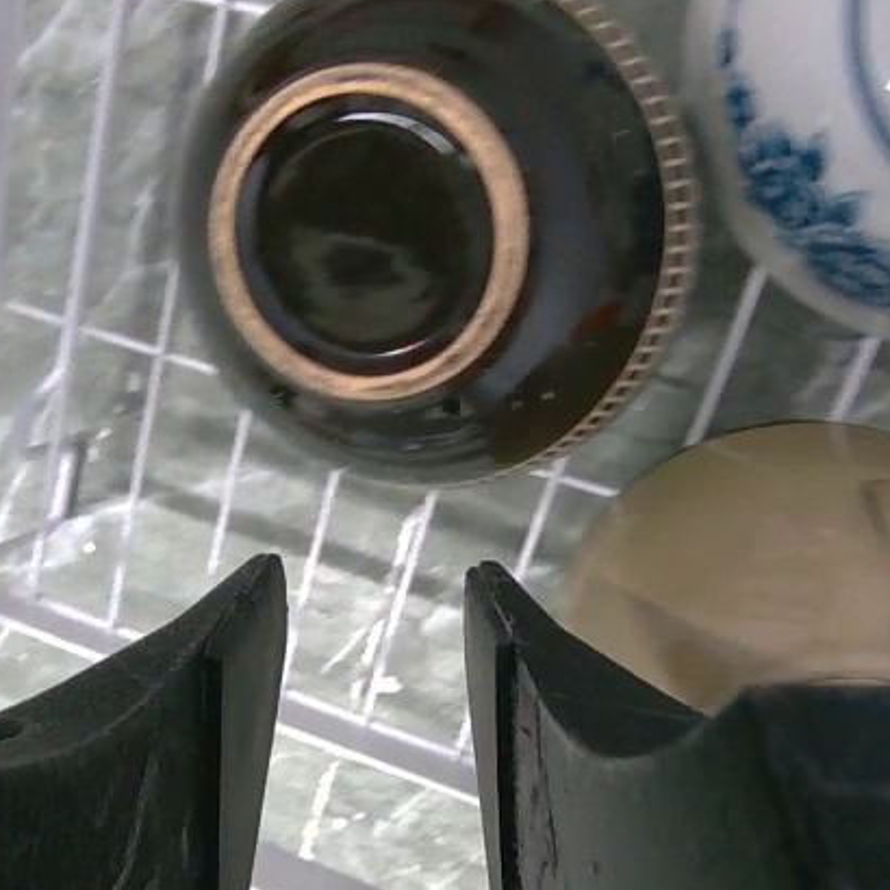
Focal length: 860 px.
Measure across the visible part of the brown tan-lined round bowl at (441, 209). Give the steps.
True span ≈ 9.4 cm
Opposite edges: (180, 230), (696, 213)
Span in the image = sqrt((696 - 180)^2 + (230 - 213)^2) = 516 px
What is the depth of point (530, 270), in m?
0.138
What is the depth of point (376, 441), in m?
0.160
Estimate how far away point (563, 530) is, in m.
0.253
